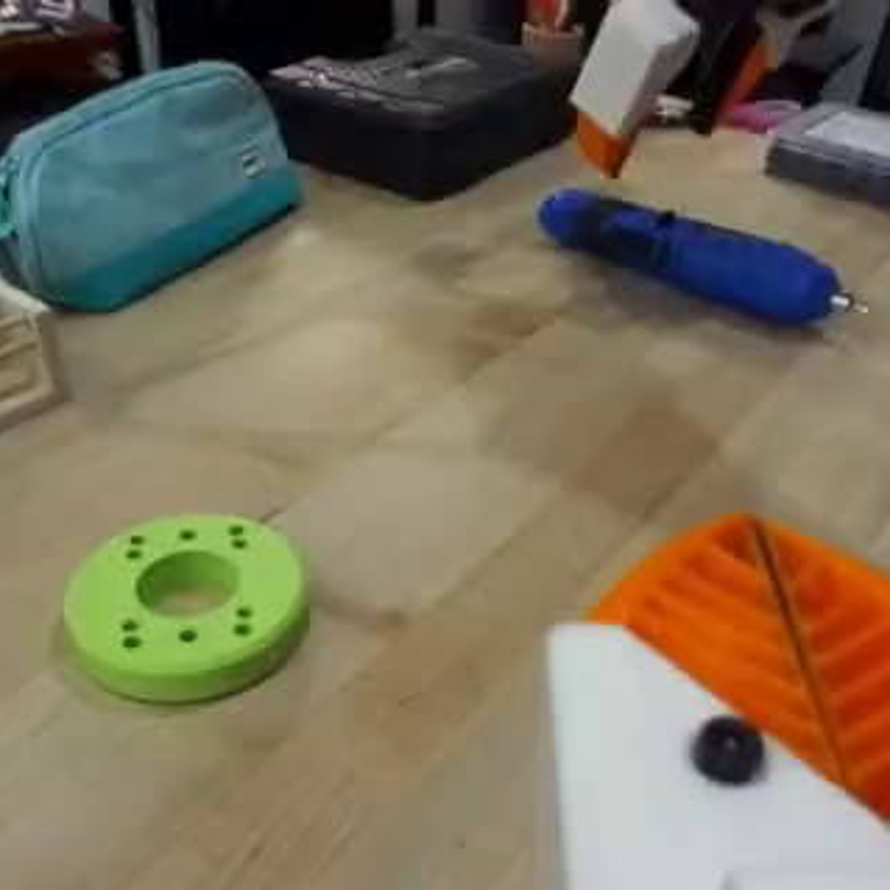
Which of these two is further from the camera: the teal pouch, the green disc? the teal pouch
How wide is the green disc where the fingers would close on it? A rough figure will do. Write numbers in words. nine centimetres
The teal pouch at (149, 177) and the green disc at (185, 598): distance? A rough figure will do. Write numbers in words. thirty-two centimetres
